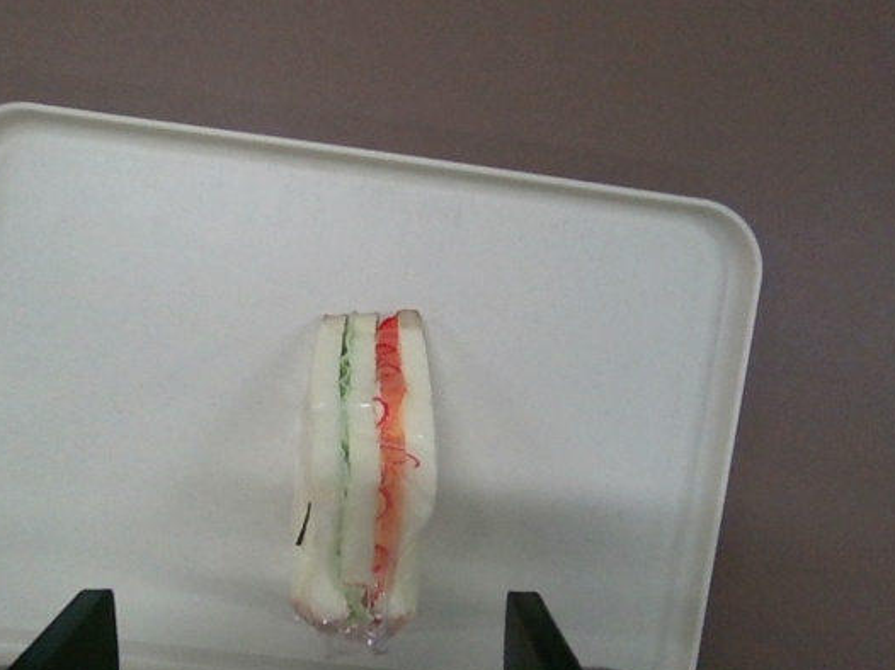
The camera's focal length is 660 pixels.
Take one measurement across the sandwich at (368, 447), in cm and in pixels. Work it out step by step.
Physical span ≈ 14.2 cm
Opposite edges: (354, 637), (379, 318)
Span in pixels = √((379 - 354)² + (637 - 318)²) = 320 px
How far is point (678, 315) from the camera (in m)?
0.322
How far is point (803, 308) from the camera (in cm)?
32.6
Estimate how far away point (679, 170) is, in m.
0.319
